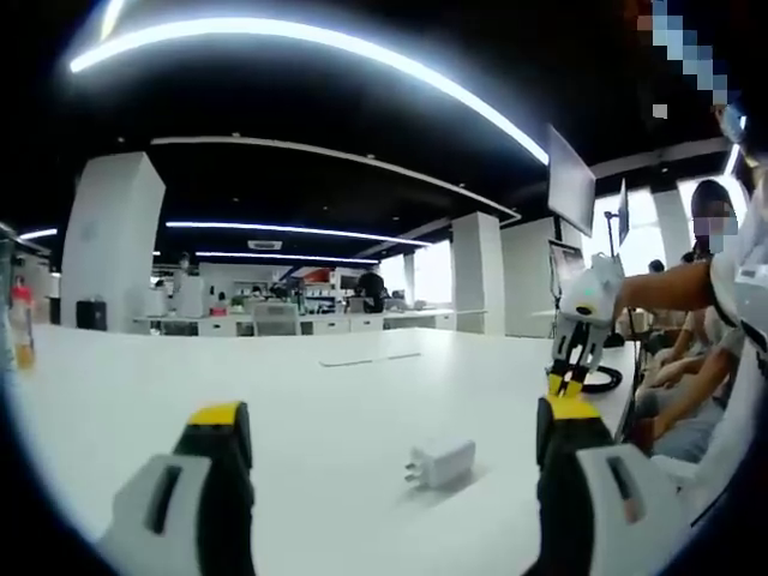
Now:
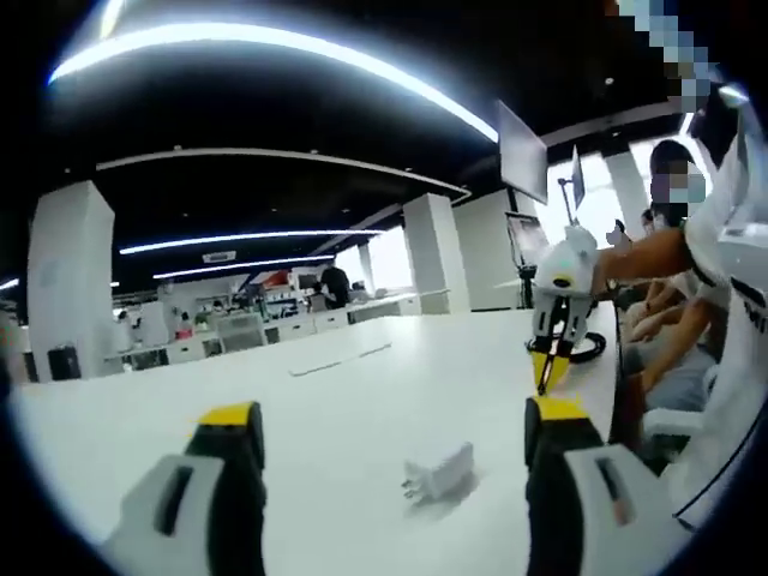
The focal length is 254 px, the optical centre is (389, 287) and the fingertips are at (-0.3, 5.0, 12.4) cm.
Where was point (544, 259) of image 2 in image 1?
[570, 286]
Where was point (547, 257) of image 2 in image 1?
[573, 284]
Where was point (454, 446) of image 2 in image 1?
[458, 442]
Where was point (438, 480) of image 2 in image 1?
[439, 469]
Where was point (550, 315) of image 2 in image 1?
[569, 339]
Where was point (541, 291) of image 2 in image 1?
[564, 315]
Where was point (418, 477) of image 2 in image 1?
[421, 462]
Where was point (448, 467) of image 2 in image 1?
[448, 459]
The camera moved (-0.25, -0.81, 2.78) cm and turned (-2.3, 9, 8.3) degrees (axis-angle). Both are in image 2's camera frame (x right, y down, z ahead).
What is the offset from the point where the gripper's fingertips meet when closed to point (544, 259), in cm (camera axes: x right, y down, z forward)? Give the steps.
Same point in image 1: (570, 286)
Lens distortion: too large to triangulate
Depth ≈ 26.9 cm
Right of the camera ≈ 19.0 cm
Down from the camera ≈ -3.4 cm
Offset = (right, down, depth) − fingertips = (19.0, -3.4, 26.9) − (-0.3, 5.0, 12.4) = (19.3, -8.4, 14.5) cm
Between the fingers? no
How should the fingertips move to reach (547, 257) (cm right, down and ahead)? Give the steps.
Same point in image 1: (573, 284)
Lens distortion: too large to triangulate
Depth ≈ 26.3 cm
Right of the camera ≈ 19.2 cm
Down from the camera ≈ -3.6 cm
Offset = (right, down, depth) − fingertips = (19.2, -3.6, 26.3) − (-0.3, 5.0, 12.4) = (19.5, -8.6, 13.9) cm
Between the fingers? no
